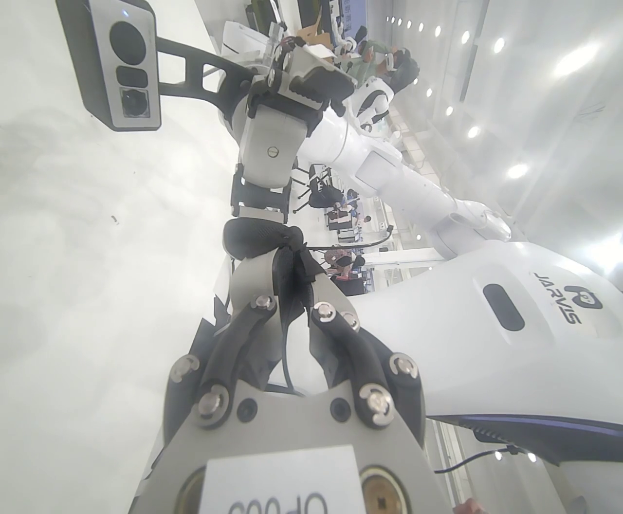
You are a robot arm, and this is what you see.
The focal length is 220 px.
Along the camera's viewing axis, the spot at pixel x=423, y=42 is 5013mm out.
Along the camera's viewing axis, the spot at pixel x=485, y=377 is 281mm out.
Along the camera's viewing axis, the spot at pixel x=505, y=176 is 3840mm out.
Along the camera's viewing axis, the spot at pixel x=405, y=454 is 53mm out.
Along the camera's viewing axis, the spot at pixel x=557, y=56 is 2926mm out.
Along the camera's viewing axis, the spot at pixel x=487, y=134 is 4016mm out.
